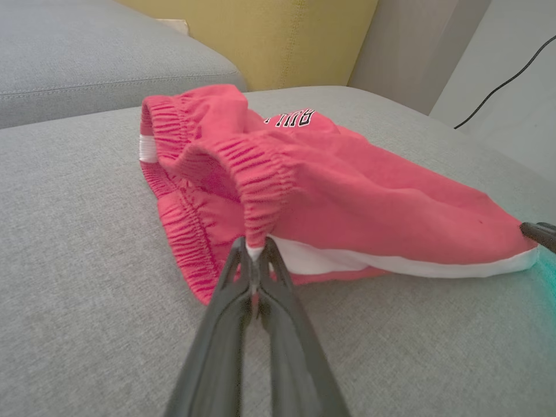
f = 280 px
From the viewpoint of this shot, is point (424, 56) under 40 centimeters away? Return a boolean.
False
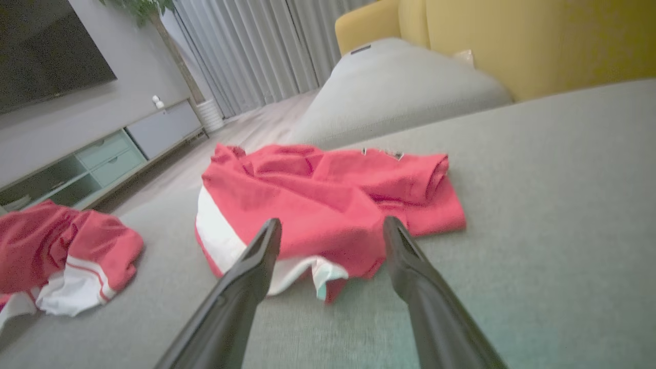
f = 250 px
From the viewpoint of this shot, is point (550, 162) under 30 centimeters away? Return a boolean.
True
